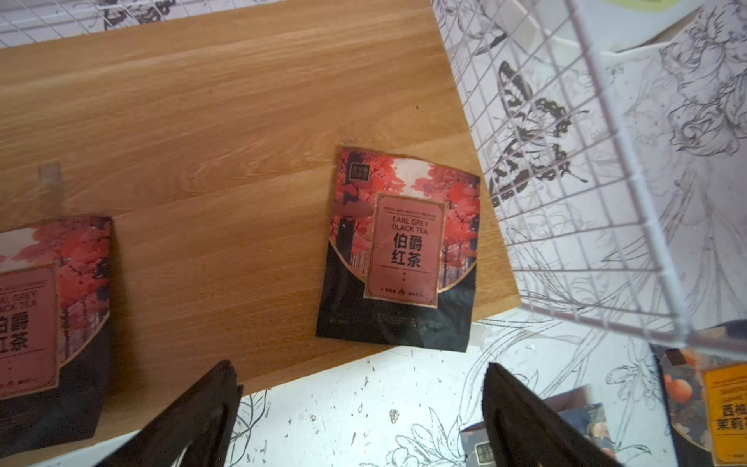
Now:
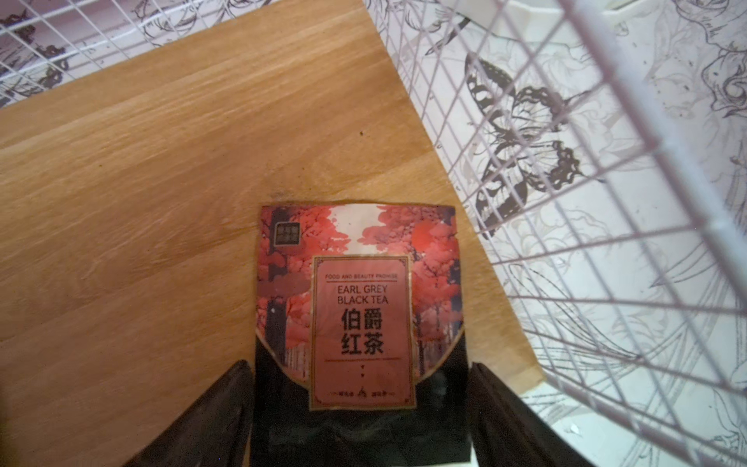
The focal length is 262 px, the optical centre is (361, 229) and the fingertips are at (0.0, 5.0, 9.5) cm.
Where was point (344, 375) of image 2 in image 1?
[391, 278]
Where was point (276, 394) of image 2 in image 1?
[340, 283]
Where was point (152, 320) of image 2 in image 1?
[244, 217]
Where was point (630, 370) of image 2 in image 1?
[580, 308]
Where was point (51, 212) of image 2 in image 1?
[167, 120]
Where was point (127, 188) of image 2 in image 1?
[231, 114]
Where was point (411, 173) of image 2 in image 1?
[449, 145]
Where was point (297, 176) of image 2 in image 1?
[365, 130]
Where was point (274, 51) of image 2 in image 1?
[356, 28]
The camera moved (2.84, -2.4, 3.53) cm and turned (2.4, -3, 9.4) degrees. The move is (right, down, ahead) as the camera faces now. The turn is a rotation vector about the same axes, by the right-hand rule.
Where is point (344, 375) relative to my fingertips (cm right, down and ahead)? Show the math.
Same point in image 1: (391, 278)
Lens distortion: small
With the camera's turn undone = (391, 278) rotated by (-2.4, 3, -9.4) degrees = (414, 283)
Parallax in y = 283 - 375 = -92 px
Pixels from centre = 283 - 229 = 54 px
Depth = (focal length * move down - pixels from centre * move ahead) / parallax = (262 * (-2.4) - 54 * 3.53) / (-92) = (-628.8 - 190.62) / (-92) = -819.42 / (-92) = 8.9 cm
Right of the camera ~ -0.6 cm
Down from the camera ~ 4.7 cm
Offset = (right, down, depth) - fingertips = (-0.6, 4.7, 8.9) - (0.0, 5.0, 9.5) = (-0.6, -0.3, -0.6) cm
Would the fingertips close on that exact spot? yes
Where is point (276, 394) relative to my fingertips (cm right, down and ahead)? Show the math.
Same point in image 1: (340, 283)
Lens distortion: small
With the camera's turn undone = (340, 283) rotated by (-2.4, 3, -9.4) degrees = (364, 296)
Parallax in y = 296 - 394 = -98 px
Pixels from centre = 296 - 229 = 67 px
Depth = (focal length * move down - pixels from centre * move ahead) / parallax = (262 * (-2.4) - 67 * 3.53) / (-98) = (-628.8 - 236.51) / (-98) = -865.31 / (-98) = 8.8 cm
Right of the camera ~ -2.9 cm
Down from the camera ~ 5.2 cm
Offset = (right, down, depth) - fingertips = (-2.9, 5.2, 8.8) - (0.0, 5.0, 9.5) = (-2.9, 0.2, -0.7) cm
Would the fingertips close on that exact spot? maybe
